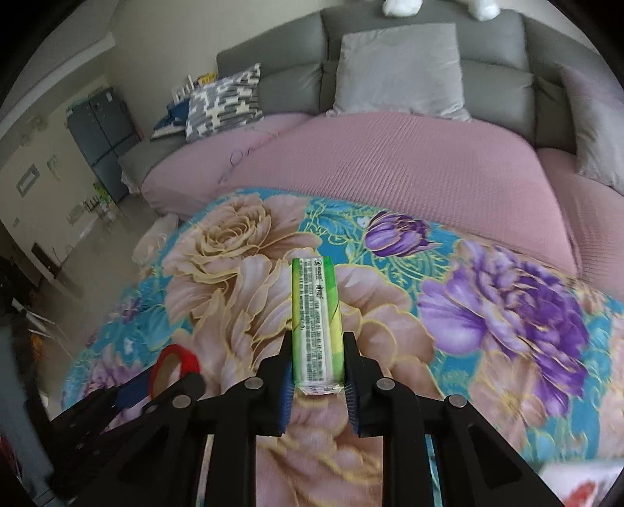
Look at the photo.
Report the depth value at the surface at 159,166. I'd estimate 877 millimeters.
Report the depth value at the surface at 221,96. I'd estimate 772 millimeters.
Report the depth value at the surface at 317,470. I'd estimate 132 millimeters.
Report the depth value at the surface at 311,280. I'd estimate 119 millimeters.
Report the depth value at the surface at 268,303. I'd estimate 232 millimeters.
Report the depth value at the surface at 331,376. I'd estimate 90 millimeters.
